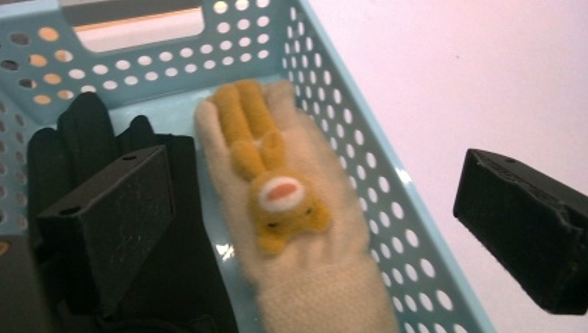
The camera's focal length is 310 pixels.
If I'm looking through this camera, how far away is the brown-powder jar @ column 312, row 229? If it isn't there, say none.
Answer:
none
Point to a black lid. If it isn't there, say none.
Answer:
none
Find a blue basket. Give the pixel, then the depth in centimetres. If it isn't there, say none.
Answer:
column 390, row 203, 15.8 centimetres
